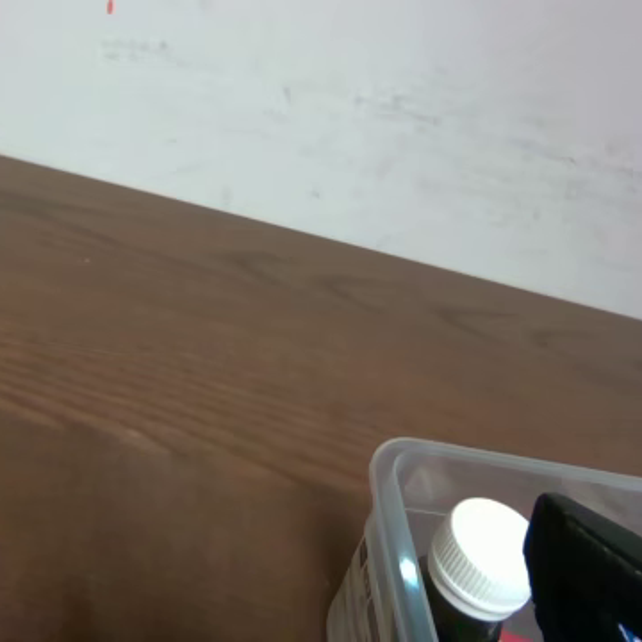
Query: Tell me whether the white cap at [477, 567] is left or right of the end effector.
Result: right
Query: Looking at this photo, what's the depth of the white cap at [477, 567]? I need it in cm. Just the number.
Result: 16.0
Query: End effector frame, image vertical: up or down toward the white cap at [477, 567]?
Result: down
